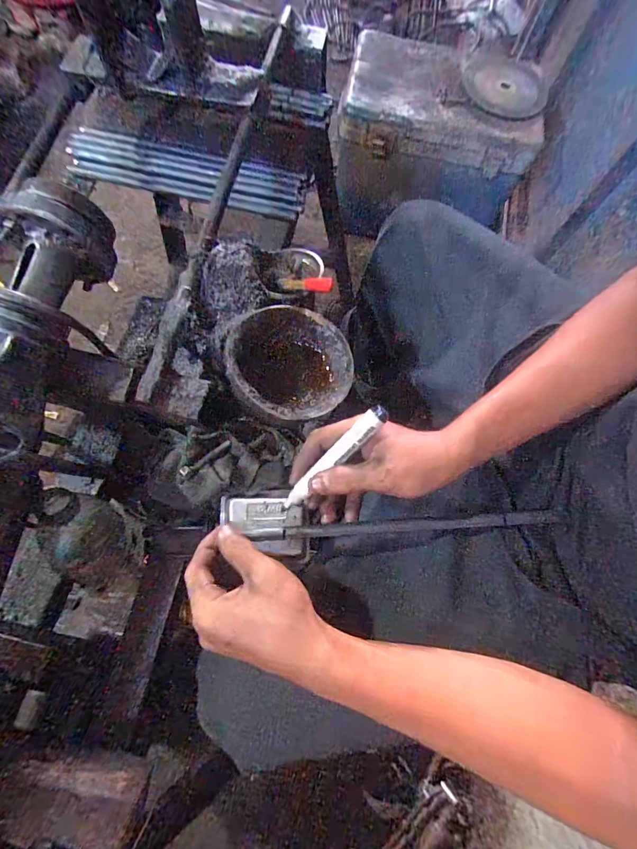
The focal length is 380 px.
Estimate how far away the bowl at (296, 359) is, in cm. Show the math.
Opposite edges: (223, 365), (354, 366)
Real size parallel to the image plane ~ 13.8 cm
Size in the image = sqrt((354 - 223)**2 + (366 - 365)**2) = 131 px
Depth = focal length * real size / size in the image = 380 * 13.8 / 131 = 40.0 cm
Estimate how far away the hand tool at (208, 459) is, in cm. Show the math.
Opposite edges: (179, 475), (231, 444)
Real size parallel to the image plane ~ 5.9 cm
Size in the image = sqrt((231 - 179)**2 + (475 - 444)**2) = 61 px
Depth = focal length * real size / size in the image = 380 * 5.9 / 61 = 36.8 cm
